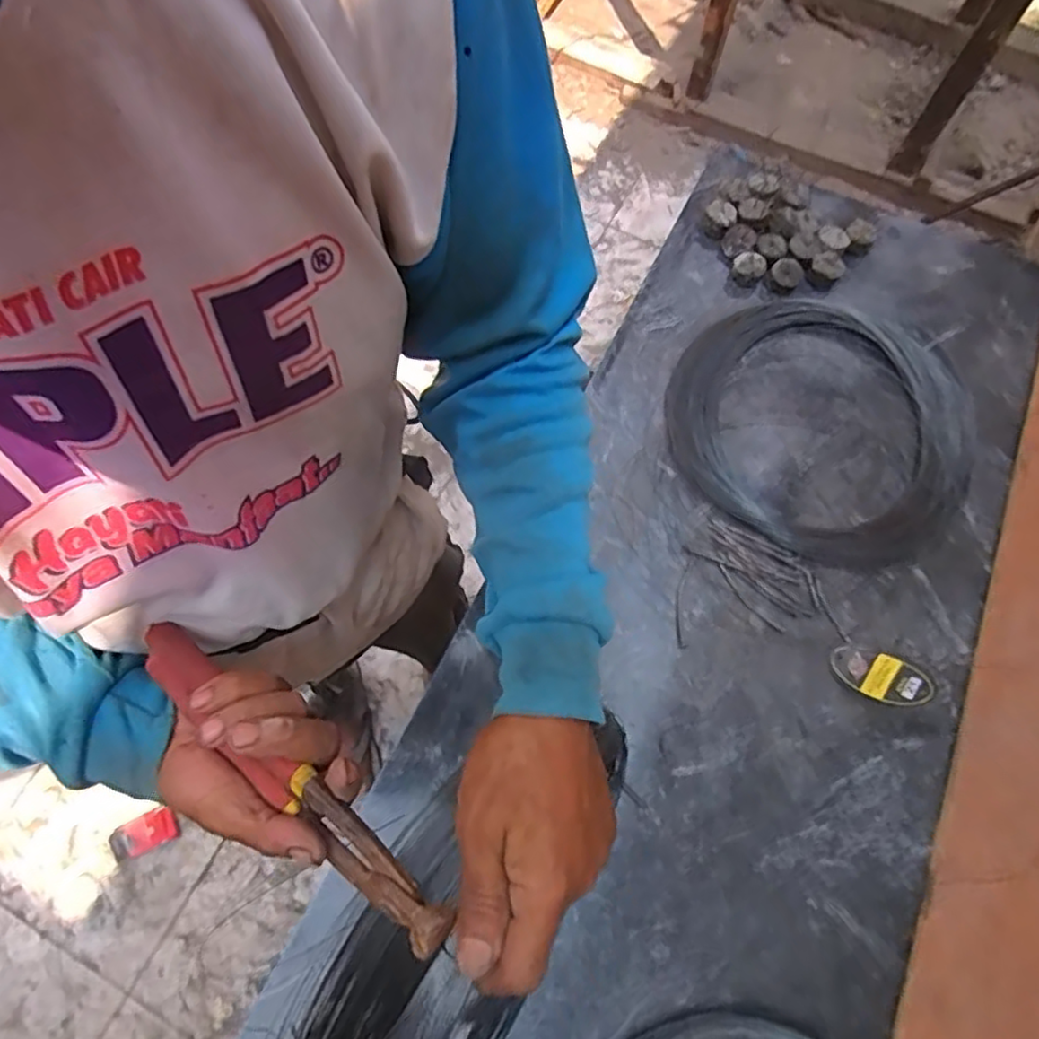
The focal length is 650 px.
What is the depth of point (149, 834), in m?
1.242
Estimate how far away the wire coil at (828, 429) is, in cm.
68.0
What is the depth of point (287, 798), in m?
0.322
